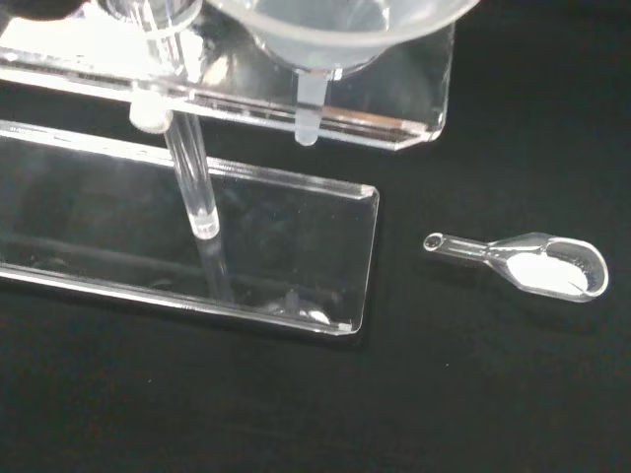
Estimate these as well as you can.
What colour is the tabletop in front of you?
Black
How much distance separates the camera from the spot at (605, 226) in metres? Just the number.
0.382
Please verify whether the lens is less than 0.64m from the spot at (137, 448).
Yep.
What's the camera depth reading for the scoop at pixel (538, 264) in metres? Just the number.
0.357
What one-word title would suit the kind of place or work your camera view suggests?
Laboratory
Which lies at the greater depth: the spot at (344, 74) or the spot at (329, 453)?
spot at (329, 453)
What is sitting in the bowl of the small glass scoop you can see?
White powder
